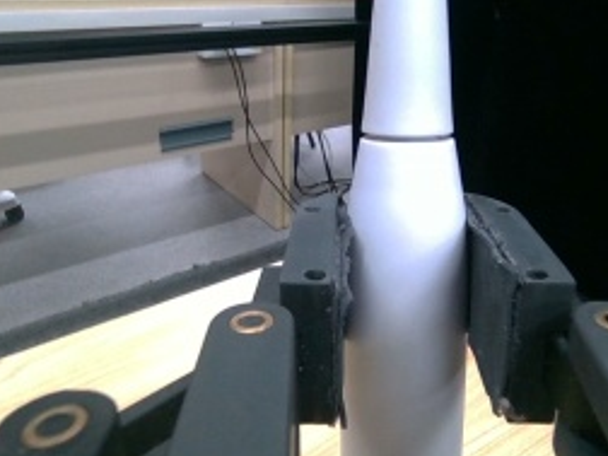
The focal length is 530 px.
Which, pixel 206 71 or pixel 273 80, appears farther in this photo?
pixel 273 80

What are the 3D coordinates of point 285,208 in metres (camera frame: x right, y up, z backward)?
(-0.054, 0.063, -1.706)

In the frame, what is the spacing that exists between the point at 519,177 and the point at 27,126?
106.5 centimetres

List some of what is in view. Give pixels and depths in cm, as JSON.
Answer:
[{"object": "toothbrush", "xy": [408, 220], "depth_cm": 8.9}]

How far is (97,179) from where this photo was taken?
6.535 feet

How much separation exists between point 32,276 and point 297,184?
0.863 metres

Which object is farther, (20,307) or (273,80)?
(273,80)

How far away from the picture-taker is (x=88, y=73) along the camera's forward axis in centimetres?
122.0

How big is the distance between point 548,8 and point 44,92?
1046mm

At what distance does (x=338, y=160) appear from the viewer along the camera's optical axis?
1.965 meters

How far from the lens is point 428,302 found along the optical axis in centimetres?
9.2

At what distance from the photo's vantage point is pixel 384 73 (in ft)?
0.288

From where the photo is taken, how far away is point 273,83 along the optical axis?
1.490 metres

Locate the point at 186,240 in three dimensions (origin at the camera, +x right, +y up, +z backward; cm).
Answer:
(-35.3, -3.5, -163.8)

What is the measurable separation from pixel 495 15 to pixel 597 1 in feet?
0.671

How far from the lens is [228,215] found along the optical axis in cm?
178.5

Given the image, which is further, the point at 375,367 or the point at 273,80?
the point at 273,80

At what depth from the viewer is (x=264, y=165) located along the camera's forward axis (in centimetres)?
164.8
